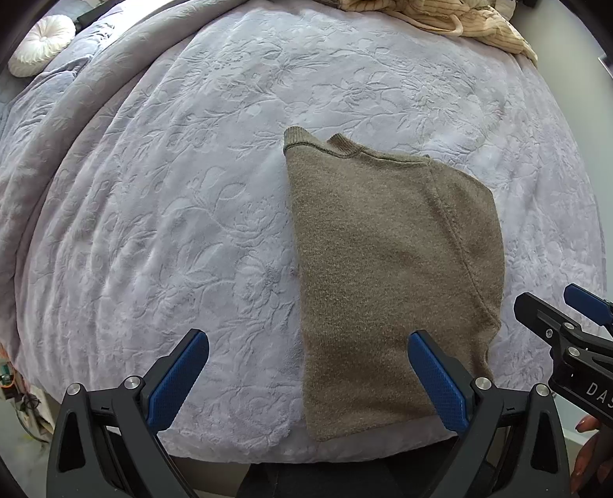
Which is nearer in depth, the spot at (379, 92) or the spot at (363, 167)? Format: JSON
Answer:
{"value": "spot at (363, 167)"}
If you measured straight from the spot at (279, 235) to the spot at (363, 167) with a ruler, what would you get, in mm? Format: JSON
Answer:
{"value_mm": 112}
How far away does the spot at (279, 235) sit from the point where this was shot, in mm? Format: JSON
Answer:
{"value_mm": 239}
